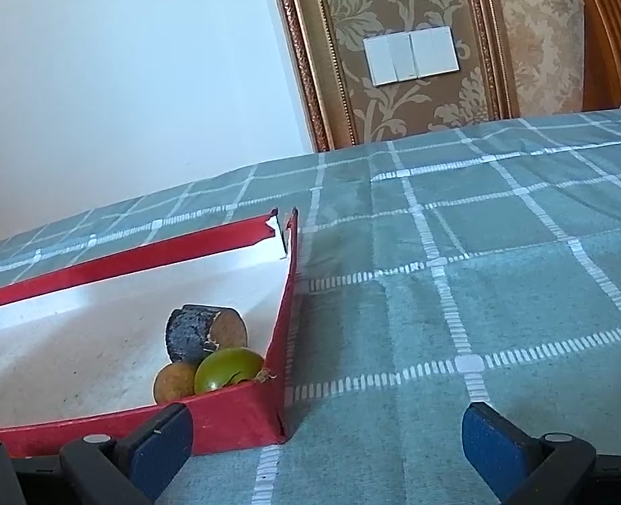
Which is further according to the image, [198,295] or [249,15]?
[249,15]

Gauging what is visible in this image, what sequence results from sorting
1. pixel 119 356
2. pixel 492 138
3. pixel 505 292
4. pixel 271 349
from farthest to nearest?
pixel 492 138
pixel 119 356
pixel 505 292
pixel 271 349

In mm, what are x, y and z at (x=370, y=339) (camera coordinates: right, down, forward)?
(31, 44, 254)

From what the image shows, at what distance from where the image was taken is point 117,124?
0.880 m

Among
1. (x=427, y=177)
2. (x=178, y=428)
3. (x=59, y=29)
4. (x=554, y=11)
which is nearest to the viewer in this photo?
(x=178, y=428)

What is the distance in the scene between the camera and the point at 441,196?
42.0 centimetres

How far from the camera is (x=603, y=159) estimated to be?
1.398 feet

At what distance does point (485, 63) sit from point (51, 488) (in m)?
0.994

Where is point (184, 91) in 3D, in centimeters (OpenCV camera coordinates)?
(-23.5, -30.2, 88.9)

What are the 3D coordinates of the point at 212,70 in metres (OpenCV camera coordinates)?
(-0.183, -0.340, 0.888)

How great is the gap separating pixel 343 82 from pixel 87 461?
2.793 feet

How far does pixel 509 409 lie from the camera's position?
18.3 centimetres

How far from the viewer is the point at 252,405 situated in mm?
188

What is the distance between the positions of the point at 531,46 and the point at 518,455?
3.554 ft

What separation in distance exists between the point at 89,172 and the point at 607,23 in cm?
107.9

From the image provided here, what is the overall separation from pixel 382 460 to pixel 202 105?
840 mm

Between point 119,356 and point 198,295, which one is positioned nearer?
point 119,356

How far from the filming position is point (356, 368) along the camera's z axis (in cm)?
23.4

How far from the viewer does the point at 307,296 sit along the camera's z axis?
31.3 cm

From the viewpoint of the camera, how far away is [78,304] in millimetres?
372

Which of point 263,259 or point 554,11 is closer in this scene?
point 263,259

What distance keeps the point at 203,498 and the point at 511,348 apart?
0.496 ft

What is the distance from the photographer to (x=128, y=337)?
31.1cm
